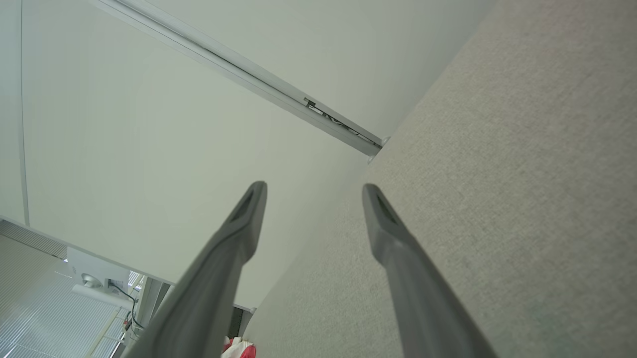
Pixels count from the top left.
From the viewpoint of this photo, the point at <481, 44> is 0.305 m away.
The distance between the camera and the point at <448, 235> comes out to 0.210 m.
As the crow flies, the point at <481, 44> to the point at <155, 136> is 0.825 m.
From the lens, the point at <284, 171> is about 0.780 m away.
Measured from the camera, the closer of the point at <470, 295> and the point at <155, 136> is the point at <470, 295>.
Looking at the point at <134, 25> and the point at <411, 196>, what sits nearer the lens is the point at <411, 196>.
